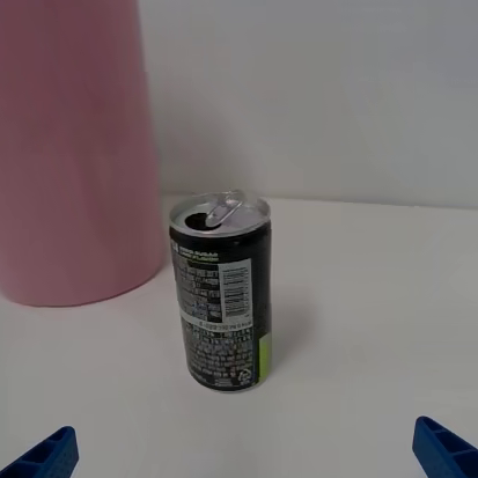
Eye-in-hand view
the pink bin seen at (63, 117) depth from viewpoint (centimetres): 28
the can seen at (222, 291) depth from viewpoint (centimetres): 23
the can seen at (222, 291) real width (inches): 2
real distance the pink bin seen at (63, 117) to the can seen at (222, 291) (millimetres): 157
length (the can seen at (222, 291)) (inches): 4
